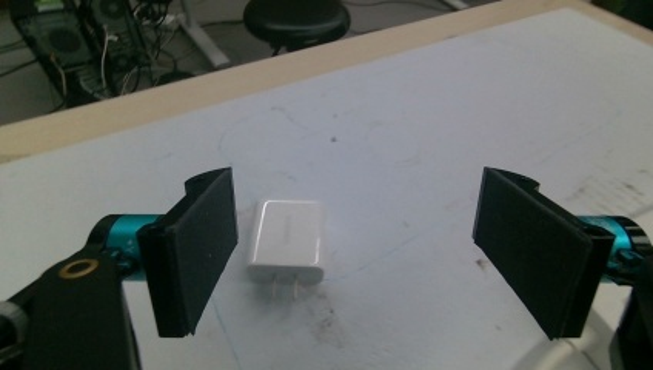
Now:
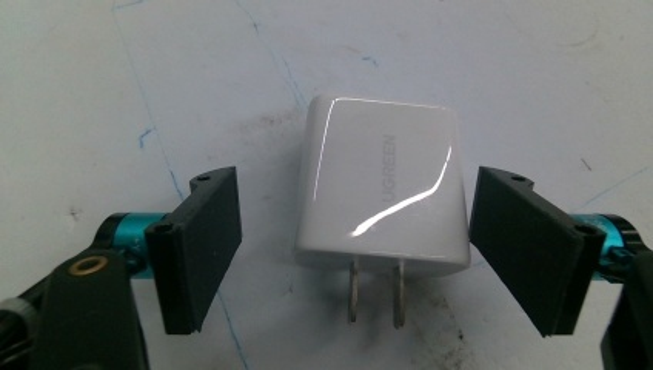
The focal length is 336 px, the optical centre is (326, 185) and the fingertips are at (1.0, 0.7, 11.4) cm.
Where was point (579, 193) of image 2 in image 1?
[400, 239]
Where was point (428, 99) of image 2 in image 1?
[322, 196]
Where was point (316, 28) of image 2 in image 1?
[263, 163]
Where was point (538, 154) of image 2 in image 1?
[379, 221]
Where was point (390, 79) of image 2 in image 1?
[302, 187]
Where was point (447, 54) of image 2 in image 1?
[334, 171]
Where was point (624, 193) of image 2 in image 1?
[426, 237]
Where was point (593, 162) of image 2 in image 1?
[409, 222]
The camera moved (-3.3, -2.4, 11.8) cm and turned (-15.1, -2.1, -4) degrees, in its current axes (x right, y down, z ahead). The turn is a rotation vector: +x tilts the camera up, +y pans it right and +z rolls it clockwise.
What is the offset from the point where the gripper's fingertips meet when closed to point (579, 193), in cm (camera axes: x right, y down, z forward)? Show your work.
Same point in image 1: (400, 239)
Lens distortion: small
Without the rotation = (400, 239) rotated by (15.1, 2.1, 4) degrees = (411, 155)
Disparity in x = 411 − 579 = -168 px
Pixels from centre = 411 − 326 = 85 px
Depth = (focal length × move right − pixels from centre × move ahead) ÷ disparity = (336 × (-3.3) − 85 × 11.8) ÷ (-168) = (-1108.8 − 1003) ÷ (-168) = -2111.8 ÷ (-168) = 12.6 cm
Right of the camera = (x − centre x) × depth ÷ focal length = (579 − 326) × 12.6 ÷ 336 = 9.5 cm
Down from the camera = (y − centre y) × depth ÷ focal length = (193 − 185) × 12.6 ÷ 336 = 0.3 cm
Offset = (right, down, depth) − fingertips = (9.5, 0.3, 12.6) − (1.0, 0.7, 11.4) = (8.5, -0.4, 1.2) cm
If I closed now, would that point be between the fingertips? no
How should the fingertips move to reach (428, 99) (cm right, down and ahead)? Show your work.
Same point in image 1: (322, 196)
Lens distortion: small
Without the rotation = (322, 196) rotated by (15.1, 2.1, 4) degrees = (337, 106)
Disparity in x = 337 − 428 = -91 px
Pixels from centre = 337 − 326 = 11 px
Depth = (focal length × move right − pixels from centre × move ahead) ÷ disparity = (336 × (-3.3) − 11 × 11.8) ÷ (-91) = (-1108.8 − 129.8) ÷ (-91) = -1238.6 ÷ (-91) = 13.6 cm
Right of the camera = (x − centre x) × depth ÷ focal length = (428 − 326) × 13.6 ÷ 336 = 4.1 cm
Down from the camera = (y − centre y) × depth ÷ focal length = (99 − 185) × 13.6 ÷ 336 = -3.5 cm
Offset = (right, down, depth) − fingertips = (4.1, -3.5, 13.6) − (1.0, 0.7, 11.4) = (3.1, -4.2, 2.2) cm
If I closed now, would that point be between the fingertips? no
